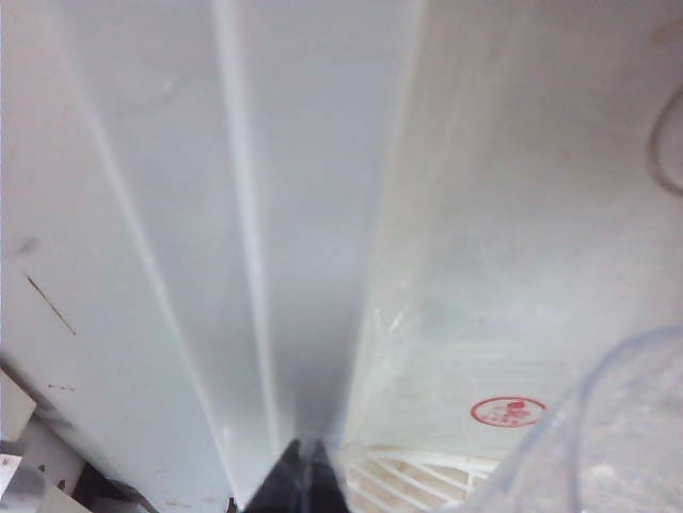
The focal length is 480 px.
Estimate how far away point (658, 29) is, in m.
0.07
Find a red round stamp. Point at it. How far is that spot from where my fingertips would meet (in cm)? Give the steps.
Where the fingertips would meet: at (303, 452), depth ≈ 9.5 cm
Red round stamp: at (502, 412), depth ≈ 17.3 cm
Ahead = object depth − fingertip depth = 17.3 − 9.5 = 7.8 cm
Right of the fingertips ≈ 6.3 cm
Down from the fingertips ≈ 1.7 cm
Distance = √(ahead² + right² + down²) = √(7.8² + 6.3² + 1.7²) = 10.2 cm
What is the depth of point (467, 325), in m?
0.13
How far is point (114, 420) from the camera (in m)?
0.25
